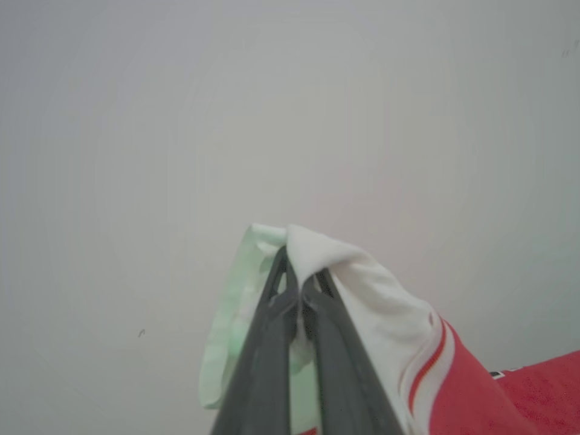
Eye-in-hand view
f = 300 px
| pixel (474, 177) depth from viewpoint (inches) | 14.7 |
| nearer to lens (pixel (190, 199) / pixel (451, 133)) | pixel (190, 199) |
| pixel (342, 42) depth value (inches) | 13.3 |
| depth of pixel (9, 329) (inches) | 10.5 |
| pixel (328, 180) distance from lens (inches) | 14.2 |
